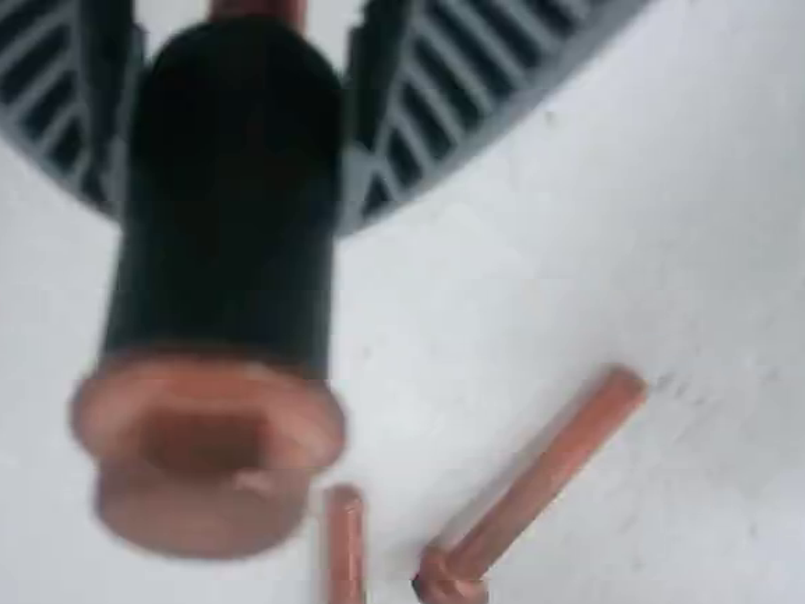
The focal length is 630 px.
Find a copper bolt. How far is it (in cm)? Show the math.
Location: (345, 501)
Opposite edges: (327, 577), (362, 577)
Size in pixels = 362 - 327 = 35 px
True size ~ 1.3 cm
Distance from the camera = focal length * true size / size in pixels = 630 * 1.3 / 35 = 23.4 cm
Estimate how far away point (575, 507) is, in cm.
24.1
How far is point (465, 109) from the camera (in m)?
0.100
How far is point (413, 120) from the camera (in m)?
0.103
